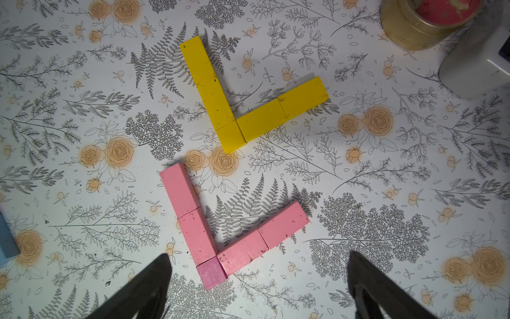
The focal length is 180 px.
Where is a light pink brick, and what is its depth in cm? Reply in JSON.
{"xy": [179, 189], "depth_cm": 23.3}
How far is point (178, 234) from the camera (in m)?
0.244
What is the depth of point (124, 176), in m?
0.251
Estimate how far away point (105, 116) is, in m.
0.256
